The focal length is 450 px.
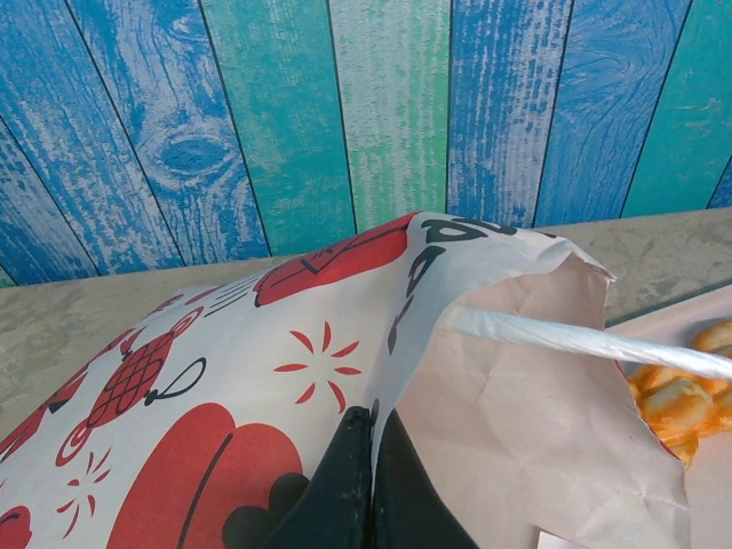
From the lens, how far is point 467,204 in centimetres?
45.8

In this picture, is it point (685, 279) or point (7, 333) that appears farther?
point (7, 333)

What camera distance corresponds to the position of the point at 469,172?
17.12 inches

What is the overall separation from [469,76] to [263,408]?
1.130ft

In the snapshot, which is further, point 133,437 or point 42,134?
point 42,134

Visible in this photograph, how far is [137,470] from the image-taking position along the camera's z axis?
0.416 feet

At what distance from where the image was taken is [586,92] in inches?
15.38

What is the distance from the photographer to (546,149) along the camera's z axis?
42.3 centimetres

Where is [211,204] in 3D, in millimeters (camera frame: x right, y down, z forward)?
(-155, -70, 441)

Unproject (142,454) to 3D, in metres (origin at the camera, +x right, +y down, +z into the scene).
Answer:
(-0.066, 0.053, 0.130)

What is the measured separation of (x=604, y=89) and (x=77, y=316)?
1.737 feet

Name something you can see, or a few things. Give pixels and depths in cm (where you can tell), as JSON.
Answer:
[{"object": "bag", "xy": [264, 356], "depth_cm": 14.1}, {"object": "tray", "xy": [692, 321], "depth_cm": 35.2}, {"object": "white cord handle", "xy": [549, 334]}]

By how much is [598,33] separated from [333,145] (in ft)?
0.783

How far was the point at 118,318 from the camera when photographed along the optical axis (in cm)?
41.9

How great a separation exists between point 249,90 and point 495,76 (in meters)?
0.209

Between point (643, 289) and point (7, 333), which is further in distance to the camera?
point (7, 333)

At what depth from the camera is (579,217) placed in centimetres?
47.5

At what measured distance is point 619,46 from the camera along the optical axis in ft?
1.203
